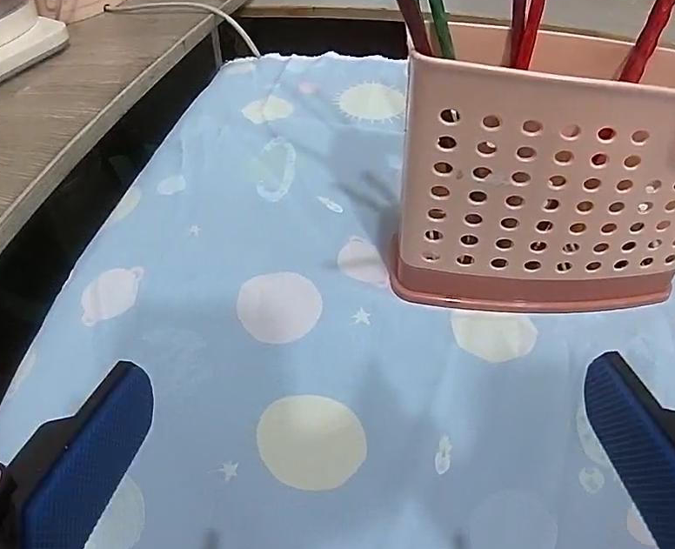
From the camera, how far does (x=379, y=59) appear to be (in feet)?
1.687

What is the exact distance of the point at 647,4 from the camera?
62.5cm

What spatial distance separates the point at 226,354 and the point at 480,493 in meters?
0.150

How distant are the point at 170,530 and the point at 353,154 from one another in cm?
29.4

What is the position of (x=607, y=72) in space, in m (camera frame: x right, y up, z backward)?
(0.151, 0.109, -0.255)

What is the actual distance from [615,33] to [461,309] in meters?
0.474

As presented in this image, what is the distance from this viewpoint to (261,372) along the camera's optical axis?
0.916ft

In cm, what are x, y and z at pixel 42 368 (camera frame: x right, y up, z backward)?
(-17.7, -6.1, -28.4)

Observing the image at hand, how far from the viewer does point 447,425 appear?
0.256 meters

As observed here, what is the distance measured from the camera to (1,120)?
0.403 metres

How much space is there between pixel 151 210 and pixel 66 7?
0.393 m

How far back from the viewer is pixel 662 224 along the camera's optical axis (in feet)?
0.854

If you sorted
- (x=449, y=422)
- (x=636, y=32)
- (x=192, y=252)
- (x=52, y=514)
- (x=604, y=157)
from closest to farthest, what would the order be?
(x=52, y=514) → (x=604, y=157) → (x=449, y=422) → (x=192, y=252) → (x=636, y=32)

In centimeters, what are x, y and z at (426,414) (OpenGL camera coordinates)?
(4.4, -7.1, -26.0)

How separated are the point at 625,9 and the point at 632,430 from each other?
742 millimetres

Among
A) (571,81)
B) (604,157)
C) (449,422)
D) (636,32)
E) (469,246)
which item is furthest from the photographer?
(636,32)

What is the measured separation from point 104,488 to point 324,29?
26.53 inches

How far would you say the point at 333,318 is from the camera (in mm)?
301

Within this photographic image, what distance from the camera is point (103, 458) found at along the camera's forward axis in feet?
0.295

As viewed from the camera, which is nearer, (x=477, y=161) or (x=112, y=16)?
(x=477, y=161)

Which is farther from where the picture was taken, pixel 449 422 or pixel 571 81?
pixel 449 422

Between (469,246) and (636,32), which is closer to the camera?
(469,246)

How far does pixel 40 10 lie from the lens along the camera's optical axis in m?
0.544
